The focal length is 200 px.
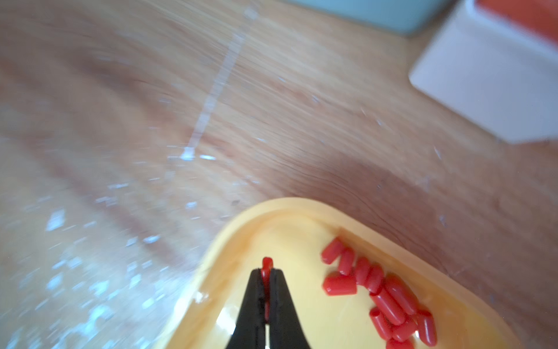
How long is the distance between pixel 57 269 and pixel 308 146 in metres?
0.25

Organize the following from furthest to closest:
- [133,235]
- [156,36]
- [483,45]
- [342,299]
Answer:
1. [156,36]
2. [133,235]
3. [342,299]
4. [483,45]

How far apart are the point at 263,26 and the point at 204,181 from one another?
0.15 meters

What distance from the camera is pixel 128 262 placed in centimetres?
17.2

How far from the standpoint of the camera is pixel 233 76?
0.19 metres

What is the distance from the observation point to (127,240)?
6.86 inches

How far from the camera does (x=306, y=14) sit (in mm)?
190

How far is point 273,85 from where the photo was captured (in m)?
0.18

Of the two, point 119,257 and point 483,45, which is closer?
point 483,45

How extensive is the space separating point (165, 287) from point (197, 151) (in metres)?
0.11

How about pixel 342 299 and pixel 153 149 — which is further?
pixel 153 149

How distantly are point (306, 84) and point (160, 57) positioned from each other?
152mm

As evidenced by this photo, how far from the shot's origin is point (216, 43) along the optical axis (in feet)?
0.64

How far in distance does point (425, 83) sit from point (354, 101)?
0.05 m

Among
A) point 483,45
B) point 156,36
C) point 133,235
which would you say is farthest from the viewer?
point 156,36

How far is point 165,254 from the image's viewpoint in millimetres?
170

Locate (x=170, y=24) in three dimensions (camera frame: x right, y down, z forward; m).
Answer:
(-0.115, -0.147, 0.201)

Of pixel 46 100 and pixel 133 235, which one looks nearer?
pixel 133 235

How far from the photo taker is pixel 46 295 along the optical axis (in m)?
0.17

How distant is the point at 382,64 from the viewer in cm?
17.8

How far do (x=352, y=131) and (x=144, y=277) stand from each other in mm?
217

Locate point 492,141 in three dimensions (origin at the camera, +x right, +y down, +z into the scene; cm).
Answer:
(17.2, -2.5, 16.3)

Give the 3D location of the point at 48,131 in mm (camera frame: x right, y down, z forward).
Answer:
(-242, -42, 196)
